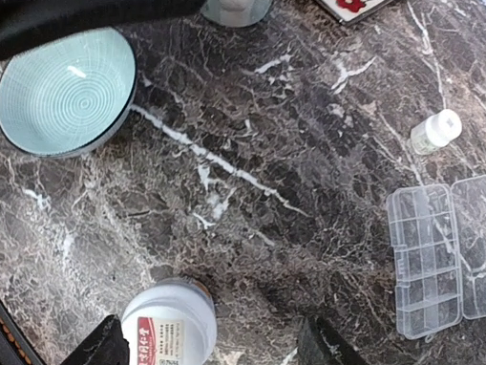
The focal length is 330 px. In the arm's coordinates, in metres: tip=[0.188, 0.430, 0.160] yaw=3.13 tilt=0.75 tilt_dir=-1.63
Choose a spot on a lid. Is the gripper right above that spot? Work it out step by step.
Lid: at (455, 236)
Spot straight below the gripper: (209, 312)
Offset right in the picture ~ 0.233 m
Offset up in the picture ~ 0.032 m
Picture right, in the arm's axes = (cos(yaw), sin(yaw)) = (cos(3.13), sin(3.13)) = (-1.000, 0.012)
Picture up, in the arm's axes = (-sin(yaw), cos(yaw)) = (-0.012, -1.000)
Move = offset right * picture right + offset up * picture up = 0.233 * (-1.000, 0.012) + 0.032 * (-0.012, -1.000) = (-0.233, -0.029) m
Goal = tip + move = (0.188, 0.430) + (-0.233, -0.029) = (-0.045, 0.401) m
Length of the move = sqrt((-0.233)**2 + (-0.029)**2) = 0.235 m
Lined up (within 0.02 m)? 0.235 >= 0.02, so no
